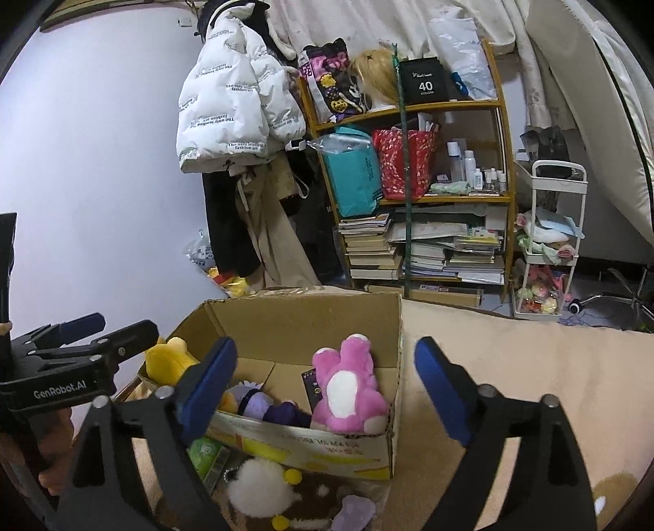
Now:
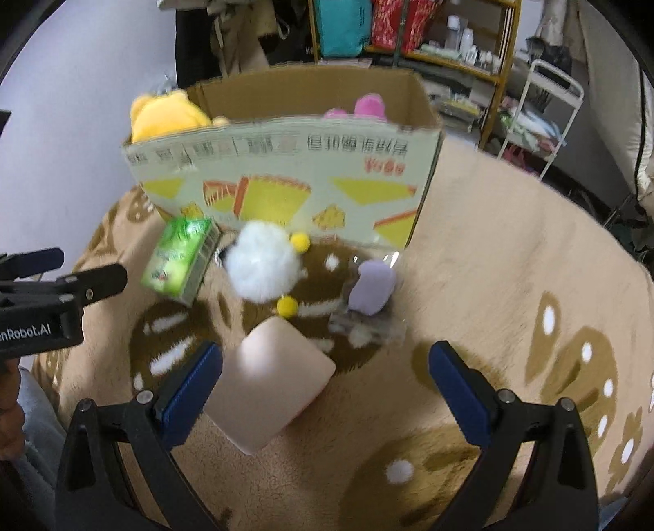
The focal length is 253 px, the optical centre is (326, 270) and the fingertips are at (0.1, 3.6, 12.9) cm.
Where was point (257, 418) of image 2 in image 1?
out of view
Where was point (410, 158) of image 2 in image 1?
[365, 448]
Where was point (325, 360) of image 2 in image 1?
out of view
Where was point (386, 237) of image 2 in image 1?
[368, 476]
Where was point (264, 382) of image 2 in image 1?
out of view
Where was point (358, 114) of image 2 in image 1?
[343, 357]
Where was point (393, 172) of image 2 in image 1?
[354, 453]
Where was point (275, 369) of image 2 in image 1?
out of view
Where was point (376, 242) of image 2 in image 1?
[360, 477]
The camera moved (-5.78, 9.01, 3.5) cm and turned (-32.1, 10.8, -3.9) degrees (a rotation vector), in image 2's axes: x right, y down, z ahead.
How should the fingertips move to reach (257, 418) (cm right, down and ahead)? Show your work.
Same point in image 1: out of view, so can't triangulate
Depth by eye ≈ 11.6 cm
Right of the camera ≈ -3.7 cm
Down from the camera ≈ 7.9 cm
Offset = (right, down, depth) - fingertips = (-3.7, 7.9, 11.6) - (0.1, 3.6, 12.9) = (-3.8, 4.3, -1.3) cm
Is that point where the fingertips would close? no
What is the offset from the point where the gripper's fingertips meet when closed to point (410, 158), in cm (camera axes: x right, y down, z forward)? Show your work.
Same point in image 1: (365, 448)
Lens distortion: too large to triangulate
Depth by eye ≈ 13.0 cm
Right of the camera ≈ 4.9 cm
Down from the camera ≈ -6.5 cm
Offset = (right, down, depth) - fingertips = (4.9, -6.5, 13.0) - (0.1, 3.6, 12.9) = (4.8, -10.1, 0.1) cm
Is that point where the fingertips would close? no
